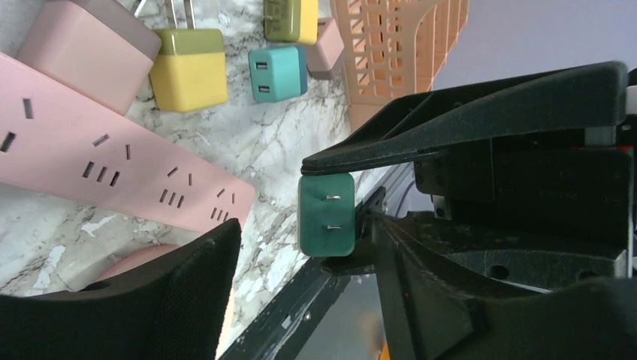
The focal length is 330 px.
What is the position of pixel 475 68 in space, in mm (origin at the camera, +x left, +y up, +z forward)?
(-303, 227, 634)

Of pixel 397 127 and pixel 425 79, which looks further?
pixel 425 79

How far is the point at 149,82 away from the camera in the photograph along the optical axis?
0.189m

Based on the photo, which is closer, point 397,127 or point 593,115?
point 593,115

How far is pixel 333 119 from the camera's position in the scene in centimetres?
40.0

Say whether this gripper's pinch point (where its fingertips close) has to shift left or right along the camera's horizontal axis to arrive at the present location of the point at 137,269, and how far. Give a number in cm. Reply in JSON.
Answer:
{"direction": "left", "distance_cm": 4.2}

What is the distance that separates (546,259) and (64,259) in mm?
232

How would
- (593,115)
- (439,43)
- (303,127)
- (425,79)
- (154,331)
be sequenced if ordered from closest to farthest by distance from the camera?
(154,331)
(593,115)
(303,127)
(425,79)
(439,43)

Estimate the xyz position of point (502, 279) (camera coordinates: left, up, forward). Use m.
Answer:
(-0.083, -0.043, 0.147)

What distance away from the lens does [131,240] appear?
19.9cm

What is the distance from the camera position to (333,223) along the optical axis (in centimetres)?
14.9

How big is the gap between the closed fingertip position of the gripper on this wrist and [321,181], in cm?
2.1

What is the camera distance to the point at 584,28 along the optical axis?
53.4 cm

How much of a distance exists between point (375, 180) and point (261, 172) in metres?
0.320

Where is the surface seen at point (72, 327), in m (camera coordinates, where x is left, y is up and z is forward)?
(0.037, -0.022, 0.048)

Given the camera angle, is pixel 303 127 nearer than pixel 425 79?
Yes

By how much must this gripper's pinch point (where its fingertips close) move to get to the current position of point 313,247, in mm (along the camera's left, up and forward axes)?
(-4, -10, -1)

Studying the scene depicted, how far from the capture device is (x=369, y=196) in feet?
1.866

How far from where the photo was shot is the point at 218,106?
0.239 metres

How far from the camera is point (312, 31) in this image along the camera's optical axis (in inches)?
10.91

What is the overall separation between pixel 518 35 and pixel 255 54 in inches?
21.64

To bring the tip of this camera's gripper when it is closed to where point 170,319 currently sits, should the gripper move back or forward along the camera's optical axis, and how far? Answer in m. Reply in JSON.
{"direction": "back", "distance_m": 0.073}

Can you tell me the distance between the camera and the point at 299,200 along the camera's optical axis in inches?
6.04

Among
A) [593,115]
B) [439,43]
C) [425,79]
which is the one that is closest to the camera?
[593,115]

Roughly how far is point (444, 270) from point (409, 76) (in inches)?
12.44

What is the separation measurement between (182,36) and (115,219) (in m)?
0.111

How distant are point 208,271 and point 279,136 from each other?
0.221 meters
